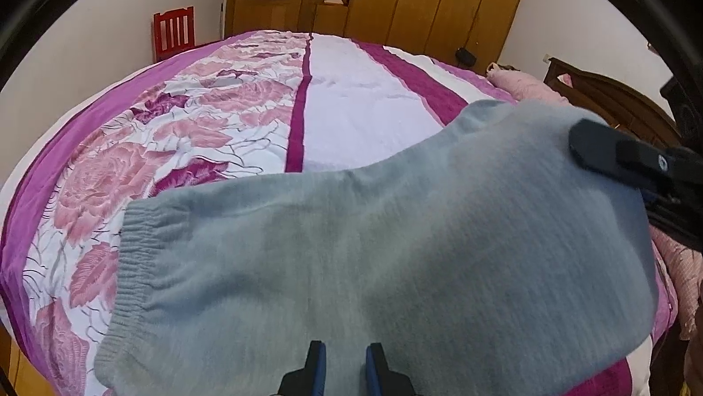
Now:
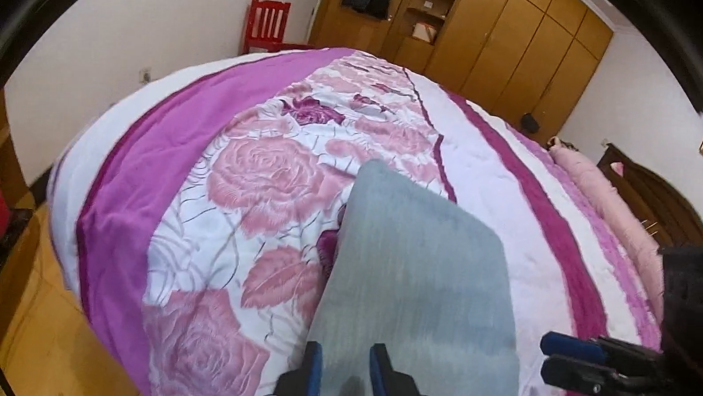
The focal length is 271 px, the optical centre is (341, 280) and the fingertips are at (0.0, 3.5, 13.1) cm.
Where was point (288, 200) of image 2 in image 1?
[106, 200]
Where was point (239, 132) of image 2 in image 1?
[83, 156]
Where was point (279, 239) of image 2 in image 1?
[94, 239]
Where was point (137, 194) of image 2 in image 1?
[17, 243]
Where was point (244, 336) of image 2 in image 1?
[73, 334]
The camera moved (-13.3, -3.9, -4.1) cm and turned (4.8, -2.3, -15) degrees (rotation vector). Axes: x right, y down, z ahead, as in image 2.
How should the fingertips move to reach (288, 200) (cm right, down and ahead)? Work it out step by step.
In image 1: (106, 200)
Lens distortion: too large to triangulate
Estimated depth ≈ 21.7 cm
Right of the camera ≈ -4.4 cm
Down from the camera ≈ -6.7 cm
From the fingertips = (right, down, depth) - fingertips = (-4.4, -6.7, 21.7) - (0.0, 3.5, 13.1) = (-4.4, -10.2, 8.6) cm
Between the fingers? no
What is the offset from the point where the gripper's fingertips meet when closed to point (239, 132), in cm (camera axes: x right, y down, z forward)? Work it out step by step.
In image 1: (83, 156)
Lens distortion: too large to triangulate
Estimated depth ≈ 23.6 cm
Right of the camera ≈ -10.5 cm
Down from the camera ≈ -15.3 cm
From the fingertips = (right, down, depth) - fingertips = (-10.5, -15.3, 23.6) - (0.0, 3.5, 13.1) = (-10.5, -18.8, 10.5) cm
Between the fingers? no
